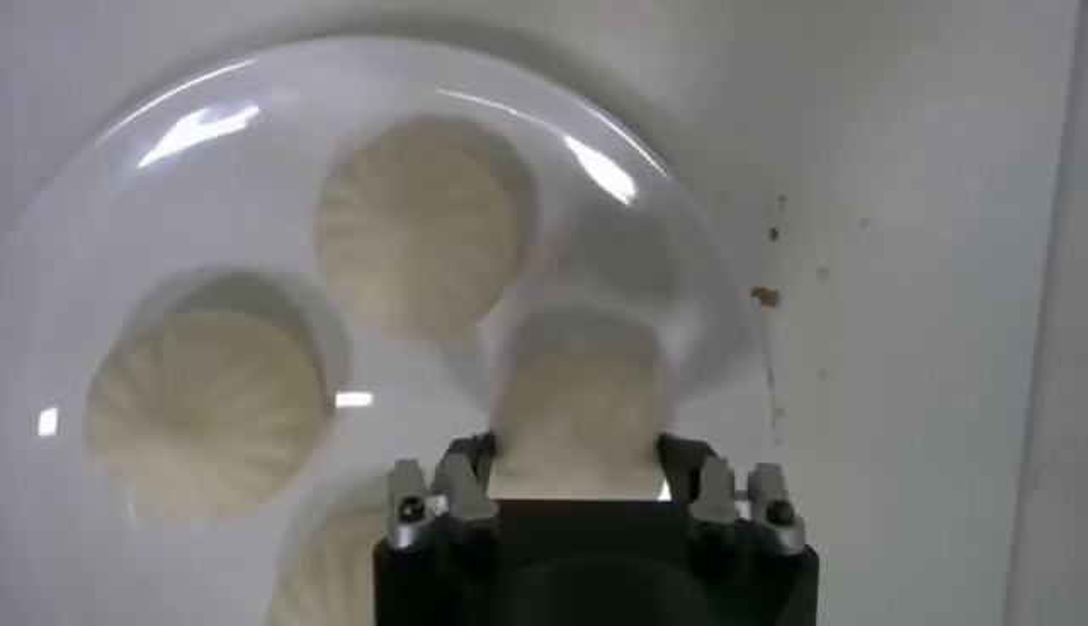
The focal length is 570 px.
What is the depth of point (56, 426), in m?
0.218
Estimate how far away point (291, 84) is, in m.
0.212
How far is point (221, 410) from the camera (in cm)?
20.6
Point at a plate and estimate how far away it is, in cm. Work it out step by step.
Pixel: (167, 225)
Opposite edges: (247, 57), (382, 471)
Apparent size = sqrt((382 - 247)^2 + (471 - 57)^2) = 435 px
Actual size: about 17.0 cm
Depth = focal length * actual size / apparent size = 570 * 17.0 / 435 = 22.3 cm
